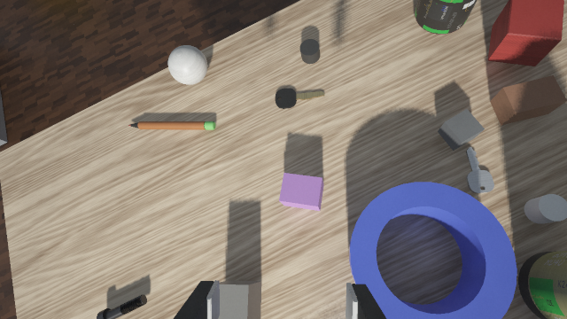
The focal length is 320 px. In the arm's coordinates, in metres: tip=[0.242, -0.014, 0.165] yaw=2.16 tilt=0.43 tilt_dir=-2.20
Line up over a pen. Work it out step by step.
Pen: at (174, 125)
Where the gripper would land: (310, 279)
Error right in the picture ≈ -0.149 m
Error up in the picture ≈ 0.157 m
Picture right, in the arm's axes = (cos(yaw), sin(yaw)) = (cos(2.16), sin(2.16)) = (-0.556, 0.831)
Picture up, in the arm's axes = (-sin(yaw), cos(yaw)) = (-0.831, -0.556)
Move = error right * picture right + error up * picture up = -0.149 * (-0.556, 0.831) + 0.157 * (-0.831, -0.556) = (-0.048, -0.211) m
Target = tip + move = (0.242, -0.014) + (-0.048, -0.211) = (0.194, -0.225) m
Length of the move = sqrt((-0.048)^2 + (-0.211)^2) = 0.216 m
Already lined up (within 0.02 m)? 0.216 >= 0.02, so no
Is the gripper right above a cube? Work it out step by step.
Cube: at (460, 129)
Where the gripper would land: (310, 279)
Error right in the picture ≈ 0.136 m
Error up in the picture ≈ 0.130 m
Picture right, in the arm's axes = (cos(yaw), sin(yaw)) = (cos(2.16), sin(2.16)) = (-0.556, 0.831)
Picture up, in the arm's axes = (-sin(yaw), cos(yaw)) = (-0.831, -0.556)
Move = error right * picture right + error up * picture up = 0.136 * (-0.556, 0.831) + 0.130 * (-0.831, -0.556) = (-0.184, 0.041) m
Target = tip + move = (0.242, -0.014) + (-0.184, 0.041) = (0.058, 0.027) m
Length of the move = sqrt((-0.184)^2 + 0.041^2) = 0.189 m
Lined up (within 0.02 m)? 0.189 >= 0.02, so no
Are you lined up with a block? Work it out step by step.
Block: at (301, 191)
Where the gripper would land: (310, 279)
Error right in the picture ≈ -0.005 m
Error up in the picture ≈ 0.075 m
Picture right, in the arm's axes = (cos(yaw), sin(yaw)) = (cos(2.16), sin(2.16)) = (-0.556, 0.831)
Picture up, in the arm's axes = (-sin(yaw), cos(yaw)) = (-0.831, -0.556)
Move = error right * picture right + error up * picture up = -0.005 * (-0.556, 0.831) + 0.075 * (-0.831, -0.556) = (-0.060, -0.046) m
Target = tip + move = (0.242, -0.014) + (-0.060, -0.046) = (0.182, -0.060) m
Length of the move = sqrt((-0.060)^2 + (-0.046)^2) = 0.076 m
Lined up (within 0.02 m)? 0.076 >= 0.02, so no
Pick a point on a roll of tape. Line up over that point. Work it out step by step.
Roll of tape: at (471, 236)
Where the gripper would land: (310, 279)
Error right in the picture ≈ 0.127 m
Error up in the picture ≈ 0.037 m
Picture right, in the arm's axes = (cos(yaw), sin(yaw)) = (cos(2.16), sin(2.16)) = (-0.556, 0.831)
Picture up, in the arm's axes = (-sin(yaw), cos(yaw)) = (-0.831, -0.556)
Move = error right * picture right + error up * picture up = 0.127 * (-0.556, 0.831) + 0.037 * (-0.831, -0.556) = (-0.101, 0.085) m
Target = tip + move = (0.242, -0.014) + (-0.101, 0.085) = (0.141, 0.071) m
Length of the move = sqrt((-0.101)^2 + 0.085^2) = 0.132 m
Already lined up (within 0.02 m)? 0.132 >= 0.02, so no
